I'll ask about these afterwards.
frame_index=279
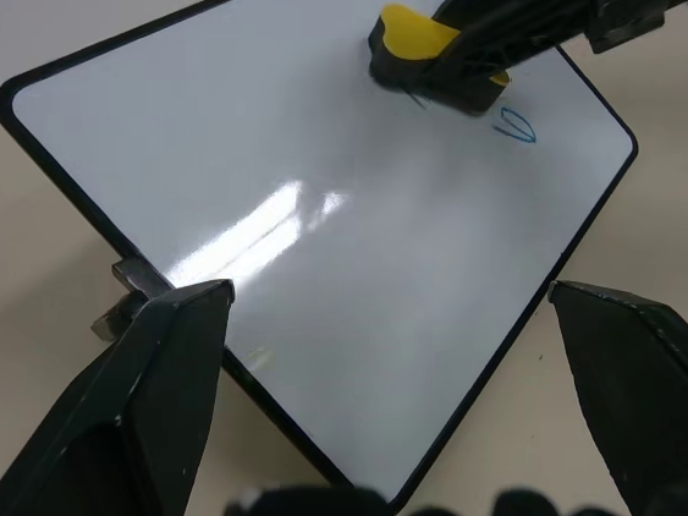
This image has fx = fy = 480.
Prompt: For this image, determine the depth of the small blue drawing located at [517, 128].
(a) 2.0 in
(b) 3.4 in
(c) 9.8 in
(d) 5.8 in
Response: c

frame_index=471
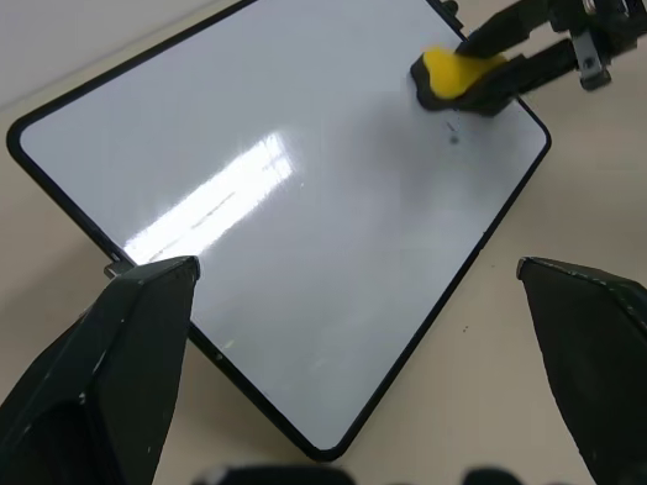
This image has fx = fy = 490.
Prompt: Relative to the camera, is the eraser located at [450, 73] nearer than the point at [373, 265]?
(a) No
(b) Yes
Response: a

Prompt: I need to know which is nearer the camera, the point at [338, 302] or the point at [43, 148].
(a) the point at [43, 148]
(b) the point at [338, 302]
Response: a

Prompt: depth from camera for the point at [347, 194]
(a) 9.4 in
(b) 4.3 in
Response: a

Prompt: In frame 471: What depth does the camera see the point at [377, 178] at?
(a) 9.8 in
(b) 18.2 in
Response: a

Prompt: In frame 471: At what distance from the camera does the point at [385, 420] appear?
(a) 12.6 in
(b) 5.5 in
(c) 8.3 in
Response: c

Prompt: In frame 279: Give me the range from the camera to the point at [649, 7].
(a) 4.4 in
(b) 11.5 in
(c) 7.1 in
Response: c

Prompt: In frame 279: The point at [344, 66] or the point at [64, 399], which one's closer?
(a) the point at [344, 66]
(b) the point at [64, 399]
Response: b

